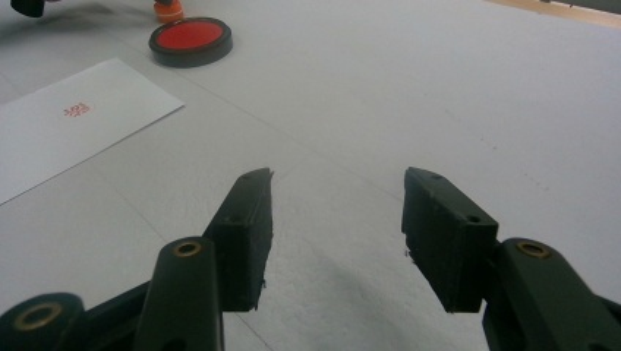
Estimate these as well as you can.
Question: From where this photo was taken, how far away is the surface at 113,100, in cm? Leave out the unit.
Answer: 22.8

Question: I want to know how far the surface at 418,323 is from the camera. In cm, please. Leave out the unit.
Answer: 12.4

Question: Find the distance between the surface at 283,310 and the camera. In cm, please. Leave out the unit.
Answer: 12.8

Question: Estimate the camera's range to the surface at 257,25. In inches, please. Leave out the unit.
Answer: 12.1

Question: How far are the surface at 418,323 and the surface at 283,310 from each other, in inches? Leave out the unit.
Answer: 2.1

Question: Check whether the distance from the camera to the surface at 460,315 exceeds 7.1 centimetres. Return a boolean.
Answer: true

